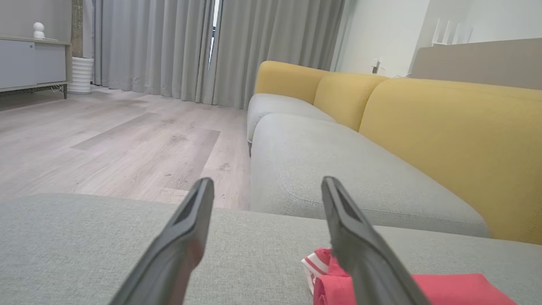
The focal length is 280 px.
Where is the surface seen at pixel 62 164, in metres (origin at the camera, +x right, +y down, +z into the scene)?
(-0.988, 0.056, 1.264)

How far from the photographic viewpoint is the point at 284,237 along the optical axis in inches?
14.64

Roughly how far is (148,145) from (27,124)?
0.78 m

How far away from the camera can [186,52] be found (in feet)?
11.44

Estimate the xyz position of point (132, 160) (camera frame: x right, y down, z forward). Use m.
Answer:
(-0.742, 0.045, 1.457)

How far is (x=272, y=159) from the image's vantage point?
86.8 centimetres

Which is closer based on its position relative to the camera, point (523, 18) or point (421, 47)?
point (523, 18)

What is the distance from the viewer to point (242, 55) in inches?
140.34

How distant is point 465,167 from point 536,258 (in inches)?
17.52

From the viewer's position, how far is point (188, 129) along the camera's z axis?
2.28 metres

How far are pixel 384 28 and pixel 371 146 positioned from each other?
63.64 inches

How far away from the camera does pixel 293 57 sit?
3607 mm

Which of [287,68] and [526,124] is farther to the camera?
[287,68]

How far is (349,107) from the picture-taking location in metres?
1.87

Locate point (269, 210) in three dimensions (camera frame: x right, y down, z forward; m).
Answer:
(-0.003, 0.140, 0.658)

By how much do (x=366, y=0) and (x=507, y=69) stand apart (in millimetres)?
2037

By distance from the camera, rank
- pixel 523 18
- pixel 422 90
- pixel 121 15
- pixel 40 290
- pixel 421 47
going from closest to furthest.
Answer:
pixel 40 290 → pixel 422 90 → pixel 523 18 → pixel 421 47 → pixel 121 15

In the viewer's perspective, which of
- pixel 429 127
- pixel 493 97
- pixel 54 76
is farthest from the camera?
pixel 54 76

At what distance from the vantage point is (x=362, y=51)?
105.45 inches

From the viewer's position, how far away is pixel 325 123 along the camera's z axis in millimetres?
1489

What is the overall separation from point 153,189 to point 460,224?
3.667 feet

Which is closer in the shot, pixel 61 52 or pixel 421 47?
pixel 421 47

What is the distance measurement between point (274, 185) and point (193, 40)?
128.97 inches
